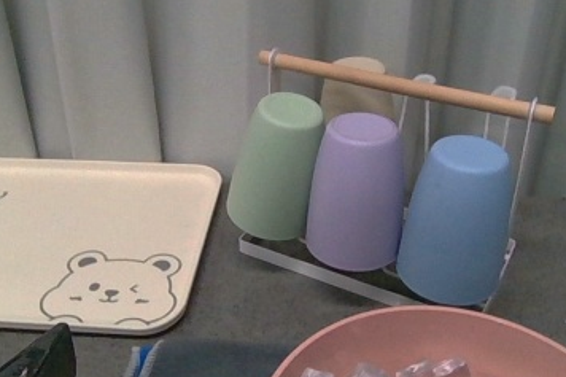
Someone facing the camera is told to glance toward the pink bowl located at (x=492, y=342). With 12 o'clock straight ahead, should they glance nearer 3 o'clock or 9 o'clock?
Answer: 9 o'clock
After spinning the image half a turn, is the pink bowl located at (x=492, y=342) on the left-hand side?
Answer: yes
